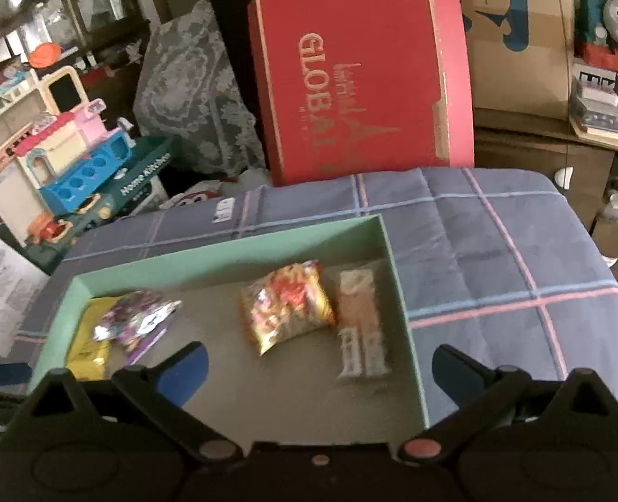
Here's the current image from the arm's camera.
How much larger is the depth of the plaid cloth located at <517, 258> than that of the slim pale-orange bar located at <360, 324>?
4.3 cm
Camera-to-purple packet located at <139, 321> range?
31.5 cm
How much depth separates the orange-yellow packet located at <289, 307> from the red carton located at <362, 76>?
18.8 cm
